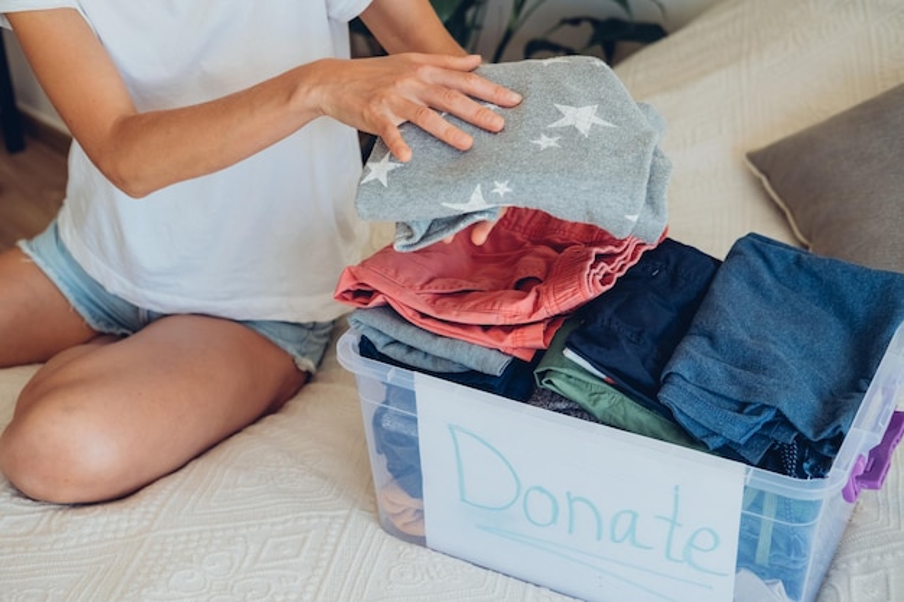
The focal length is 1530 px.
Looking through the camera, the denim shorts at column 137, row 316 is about 5.0 feet away.
